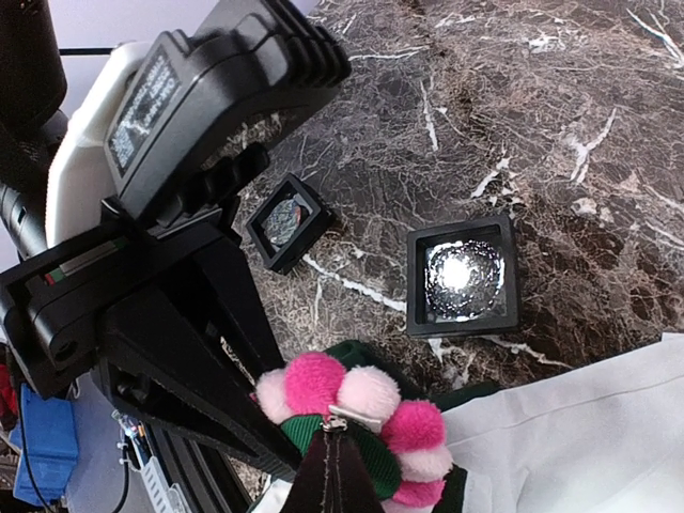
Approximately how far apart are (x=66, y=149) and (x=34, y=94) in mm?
60

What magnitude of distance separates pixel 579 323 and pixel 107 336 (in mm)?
220

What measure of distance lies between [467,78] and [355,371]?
11.06 inches

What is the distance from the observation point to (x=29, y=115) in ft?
0.313

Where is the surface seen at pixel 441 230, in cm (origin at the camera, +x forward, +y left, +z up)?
(22.5, -6.9, 1.7)

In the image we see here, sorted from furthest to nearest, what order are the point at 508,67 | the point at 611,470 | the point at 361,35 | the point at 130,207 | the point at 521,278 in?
1. the point at 361,35
2. the point at 508,67
3. the point at 521,278
4. the point at 611,470
5. the point at 130,207

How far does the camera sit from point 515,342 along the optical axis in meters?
0.192

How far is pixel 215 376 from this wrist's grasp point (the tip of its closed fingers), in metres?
0.038

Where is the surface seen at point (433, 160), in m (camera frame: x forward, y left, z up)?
(0.270, -0.078, 0.074)

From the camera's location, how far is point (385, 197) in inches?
11.25

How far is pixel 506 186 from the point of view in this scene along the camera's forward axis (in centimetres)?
22.6

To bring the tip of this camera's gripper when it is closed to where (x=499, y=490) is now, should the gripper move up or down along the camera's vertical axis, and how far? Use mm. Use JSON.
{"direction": "down", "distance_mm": 59}

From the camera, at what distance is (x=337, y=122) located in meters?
0.353

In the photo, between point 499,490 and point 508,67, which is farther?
point 508,67

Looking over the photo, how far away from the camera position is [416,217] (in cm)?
26.3

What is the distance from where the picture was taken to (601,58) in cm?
20.2

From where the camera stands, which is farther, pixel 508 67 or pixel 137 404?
pixel 508 67

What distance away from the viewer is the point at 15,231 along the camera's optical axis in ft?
0.360

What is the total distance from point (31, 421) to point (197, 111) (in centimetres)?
72.8

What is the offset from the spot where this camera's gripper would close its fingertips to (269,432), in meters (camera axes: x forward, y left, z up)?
(0.006, 0.019, 0.000)

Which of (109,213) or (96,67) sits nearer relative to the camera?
(109,213)

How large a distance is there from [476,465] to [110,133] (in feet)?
0.634

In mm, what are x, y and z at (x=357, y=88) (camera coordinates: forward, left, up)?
(354, -26, 176)

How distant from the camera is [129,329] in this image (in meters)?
0.086

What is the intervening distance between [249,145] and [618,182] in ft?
0.731

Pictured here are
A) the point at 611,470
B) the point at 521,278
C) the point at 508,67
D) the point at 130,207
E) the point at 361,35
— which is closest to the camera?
the point at 130,207

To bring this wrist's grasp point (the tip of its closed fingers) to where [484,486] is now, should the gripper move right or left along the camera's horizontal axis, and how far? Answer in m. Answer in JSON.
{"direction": "right", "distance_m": 0.068}
